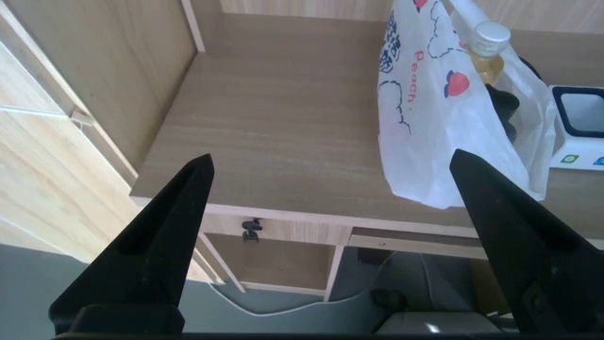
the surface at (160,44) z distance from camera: 49.1 centimetres
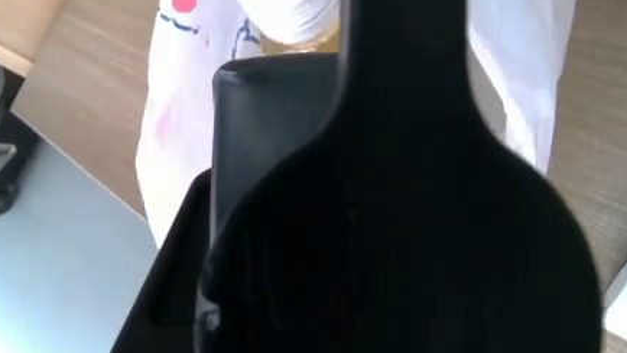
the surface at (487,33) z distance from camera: 18.7 centimetres
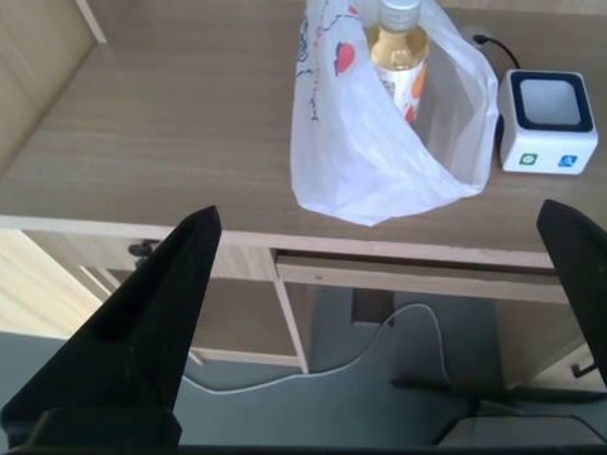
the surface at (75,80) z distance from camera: 60.4 centimetres
